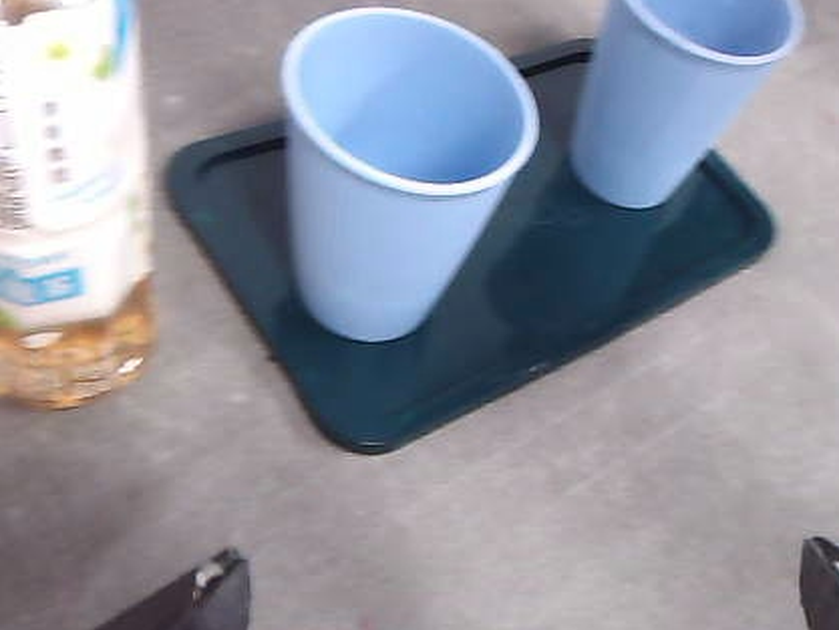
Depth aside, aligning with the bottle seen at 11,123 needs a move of 4.8 in left and 1.8 in up.
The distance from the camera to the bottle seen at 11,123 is 8.5 in.
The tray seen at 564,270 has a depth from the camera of 16.9 in.
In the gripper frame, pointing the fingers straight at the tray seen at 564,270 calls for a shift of 0.6 in right and 1.7 in down.
